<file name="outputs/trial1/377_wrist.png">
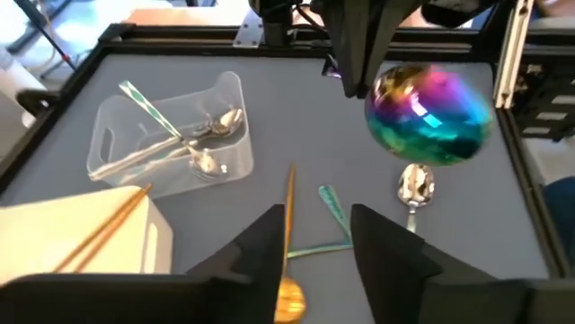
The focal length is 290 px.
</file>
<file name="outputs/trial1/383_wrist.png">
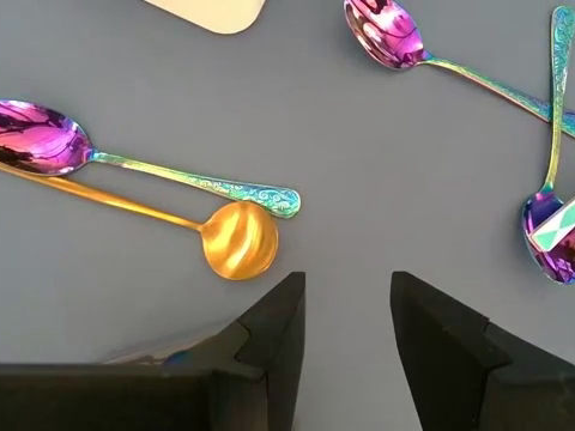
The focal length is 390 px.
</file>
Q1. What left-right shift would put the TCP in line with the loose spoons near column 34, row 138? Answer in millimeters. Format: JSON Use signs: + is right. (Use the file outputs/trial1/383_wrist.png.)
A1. {"right_mm": -169}

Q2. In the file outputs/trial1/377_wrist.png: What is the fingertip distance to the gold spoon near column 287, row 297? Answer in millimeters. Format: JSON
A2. {"result_mm": 229}

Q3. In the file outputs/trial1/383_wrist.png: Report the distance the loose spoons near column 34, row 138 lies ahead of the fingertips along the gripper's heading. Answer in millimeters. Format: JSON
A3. {"result_mm": 126}

